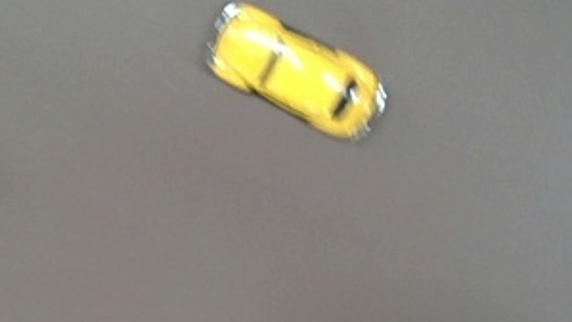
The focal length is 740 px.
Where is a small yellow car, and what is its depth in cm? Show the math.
Location: (259, 56)
Endpoints: (215, 31), (379, 115)
Size in pixels = √((379 − 215)² + (115 − 31)²) = 184 px
Physical size ≈ 11.5 cm
Distance = focal length × physical size / size in pixels = 740 × 11.5 / 184 = 46.2 cm
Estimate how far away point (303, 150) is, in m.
0.49
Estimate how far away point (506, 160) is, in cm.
47.0
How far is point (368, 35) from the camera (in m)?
0.46
